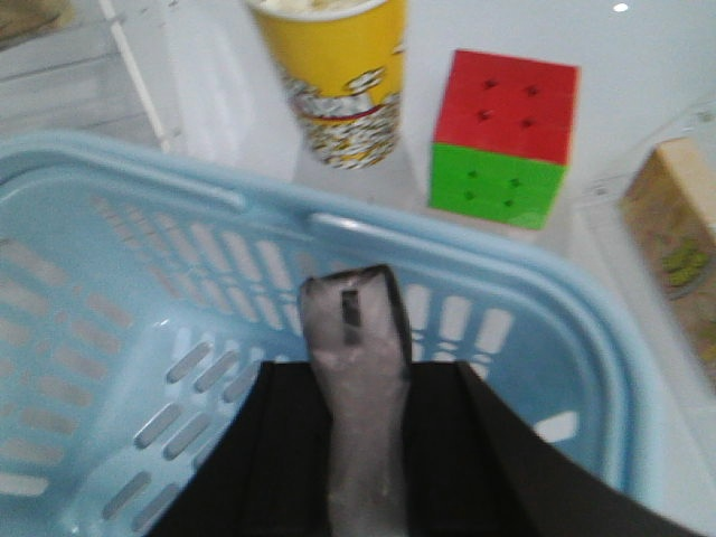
**Question:** For a 200mm opening, is the colour cube narrow enough?
A) No
B) Yes
**Answer:** B) Yes

**Question:** Depth to the colour cube, please.
A) 76mm
B) 364mm
C) 166mm
**Answer:** B) 364mm

